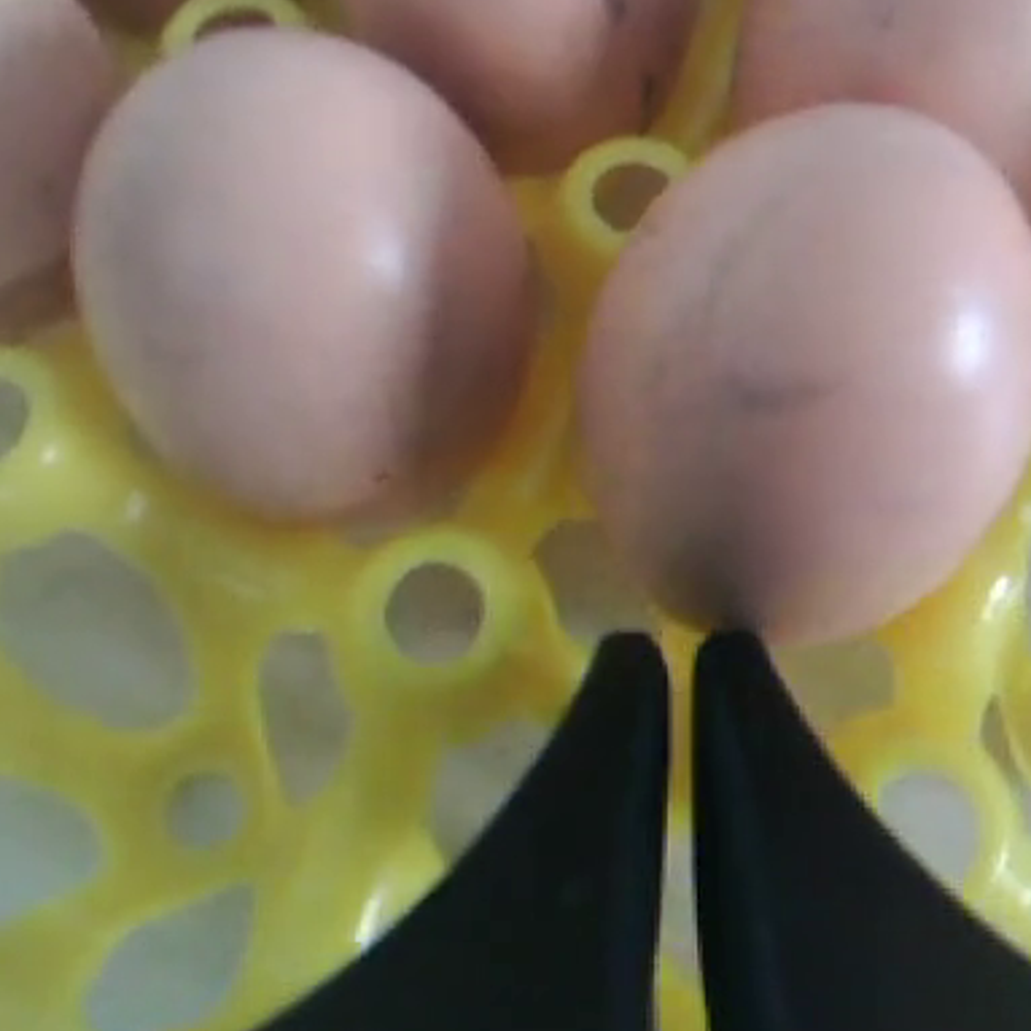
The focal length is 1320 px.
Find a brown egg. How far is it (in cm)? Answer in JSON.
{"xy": [816, 364], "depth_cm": 10.5}
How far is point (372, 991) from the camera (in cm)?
6.6
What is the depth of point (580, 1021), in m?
0.064
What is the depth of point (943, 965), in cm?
7.0
